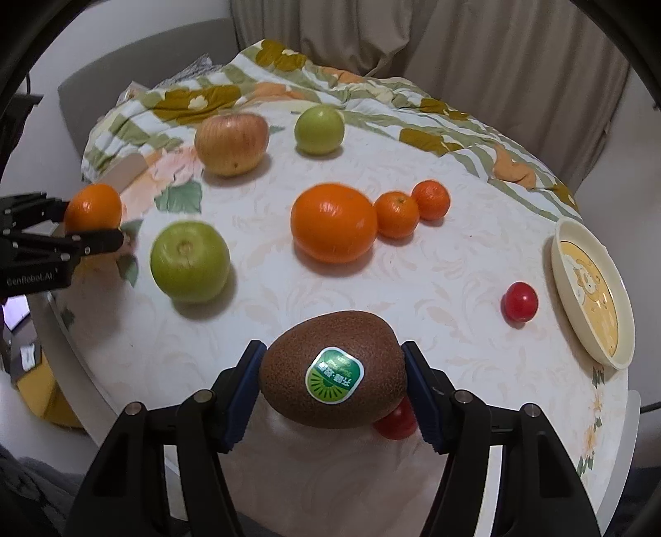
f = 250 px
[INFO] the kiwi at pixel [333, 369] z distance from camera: 3.3 in
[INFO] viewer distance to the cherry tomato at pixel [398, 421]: 4.2 in
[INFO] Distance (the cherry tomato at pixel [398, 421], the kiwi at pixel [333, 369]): 2.1 in
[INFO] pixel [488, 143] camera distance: 26.3 in
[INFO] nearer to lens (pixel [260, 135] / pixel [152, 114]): pixel [260, 135]
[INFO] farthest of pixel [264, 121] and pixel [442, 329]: pixel [264, 121]
